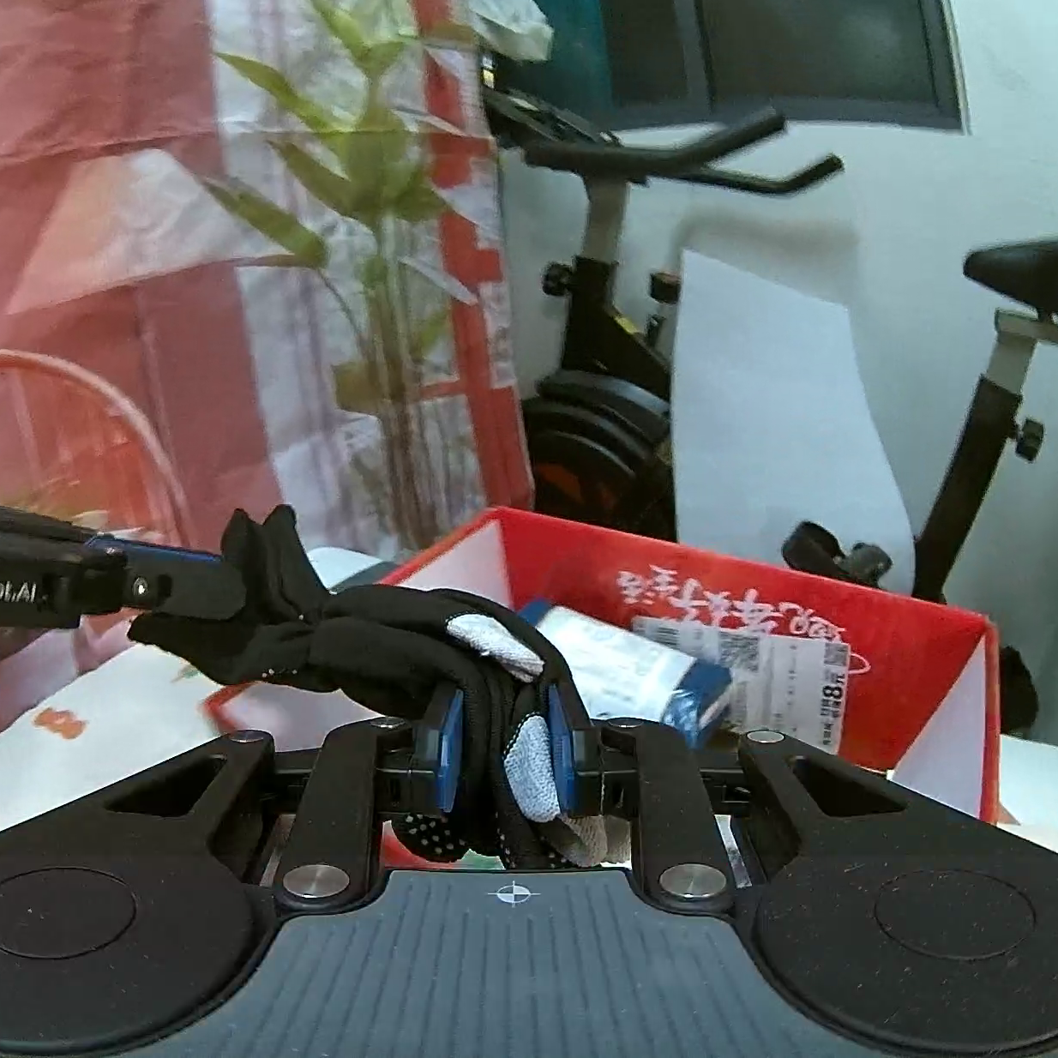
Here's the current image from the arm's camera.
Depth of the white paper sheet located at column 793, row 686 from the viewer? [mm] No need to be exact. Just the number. 322
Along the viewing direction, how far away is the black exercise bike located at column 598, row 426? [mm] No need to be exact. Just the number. 947
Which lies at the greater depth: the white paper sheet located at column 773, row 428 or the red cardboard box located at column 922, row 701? white paper sheet
